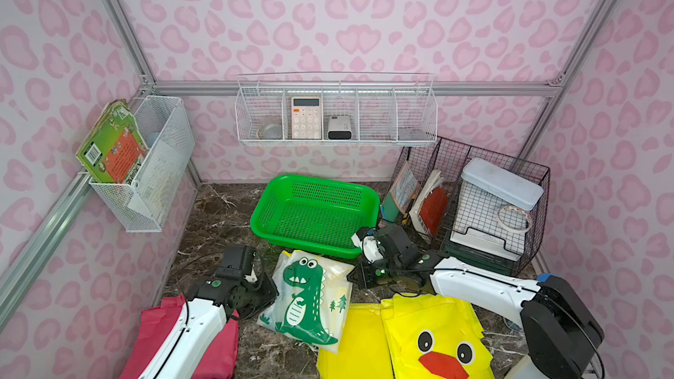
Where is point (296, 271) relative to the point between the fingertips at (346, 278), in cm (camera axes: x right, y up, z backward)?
-13.0, 1.6, -0.5
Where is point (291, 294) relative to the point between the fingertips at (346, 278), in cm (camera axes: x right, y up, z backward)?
-13.9, -3.4, 3.0
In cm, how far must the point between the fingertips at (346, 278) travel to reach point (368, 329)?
15.0
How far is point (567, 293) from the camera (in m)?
0.477
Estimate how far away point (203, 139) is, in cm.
113.7
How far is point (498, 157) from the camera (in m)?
0.967
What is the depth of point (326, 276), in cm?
84.0
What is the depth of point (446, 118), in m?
1.077
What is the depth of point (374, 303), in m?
0.920
